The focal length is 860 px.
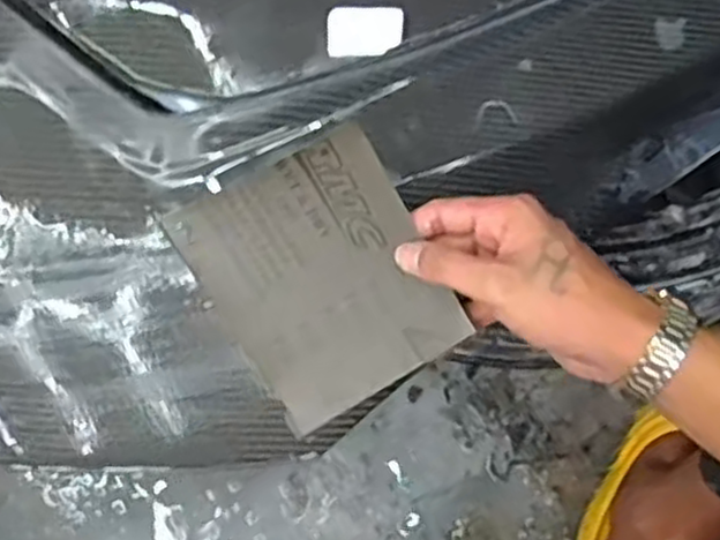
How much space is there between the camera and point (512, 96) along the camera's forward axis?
1.739 ft

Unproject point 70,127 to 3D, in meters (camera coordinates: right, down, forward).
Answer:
(-0.174, -0.086, 0.526)

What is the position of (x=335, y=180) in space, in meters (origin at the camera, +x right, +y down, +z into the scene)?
(-0.013, -0.046, 0.444)

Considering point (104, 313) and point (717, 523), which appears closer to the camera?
point (104, 313)

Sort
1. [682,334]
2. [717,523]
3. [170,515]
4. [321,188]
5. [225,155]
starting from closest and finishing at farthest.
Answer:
[682,334] → [321,188] → [225,155] → [717,523] → [170,515]

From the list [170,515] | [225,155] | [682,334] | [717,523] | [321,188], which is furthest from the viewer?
[170,515]

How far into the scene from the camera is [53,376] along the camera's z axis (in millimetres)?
552

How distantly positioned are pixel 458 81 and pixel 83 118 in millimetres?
231

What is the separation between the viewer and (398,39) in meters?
0.54

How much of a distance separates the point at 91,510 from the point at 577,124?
0.53 meters

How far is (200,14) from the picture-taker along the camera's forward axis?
1.837 feet

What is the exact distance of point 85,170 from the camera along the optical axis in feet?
1.74

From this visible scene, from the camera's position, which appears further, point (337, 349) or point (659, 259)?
point (659, 259)

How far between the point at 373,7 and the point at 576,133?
151mm

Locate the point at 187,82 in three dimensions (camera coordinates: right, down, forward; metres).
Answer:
(-0.109, -0.119, 0.548)

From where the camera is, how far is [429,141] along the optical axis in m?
0.53

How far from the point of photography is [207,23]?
0.56 meters

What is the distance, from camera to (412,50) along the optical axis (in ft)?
1.77

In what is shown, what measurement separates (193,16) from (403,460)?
425 mm

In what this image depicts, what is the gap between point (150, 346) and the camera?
1.776ft

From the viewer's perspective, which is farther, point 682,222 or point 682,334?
point 682,222

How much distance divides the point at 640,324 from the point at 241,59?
0.30 meters

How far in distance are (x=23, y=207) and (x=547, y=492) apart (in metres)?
0.50
